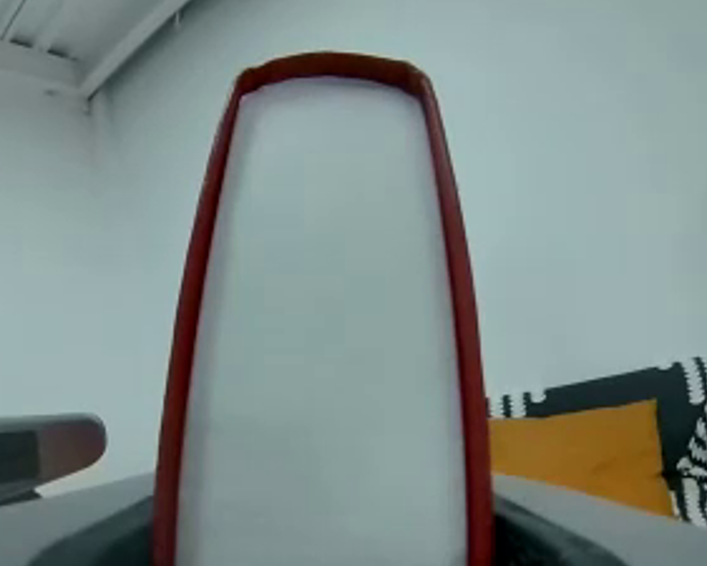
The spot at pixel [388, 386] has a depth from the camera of 0.07 metres.
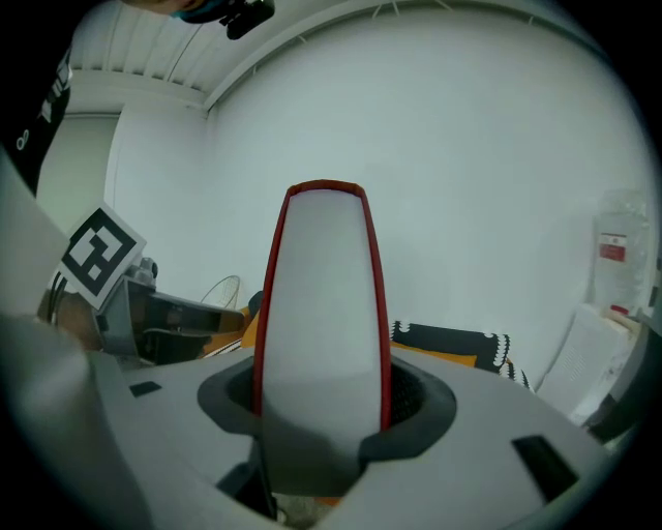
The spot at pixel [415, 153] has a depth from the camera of 0.52 metres.
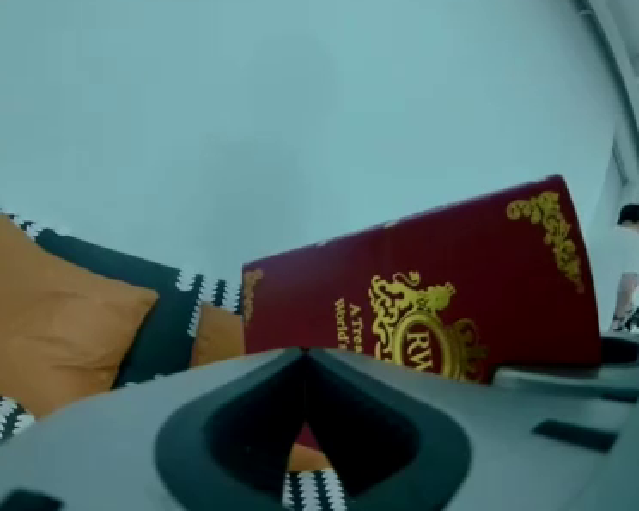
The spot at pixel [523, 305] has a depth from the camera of 0.12 metres.
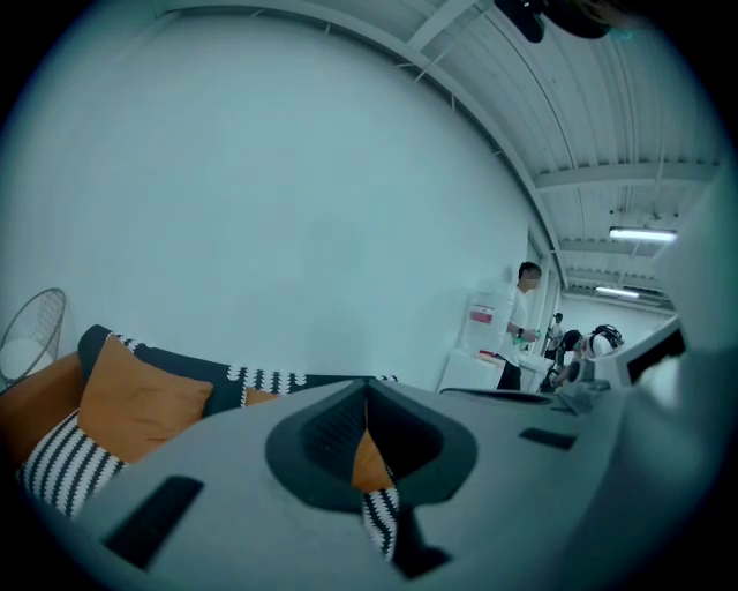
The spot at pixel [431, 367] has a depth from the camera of 1.02 metres.
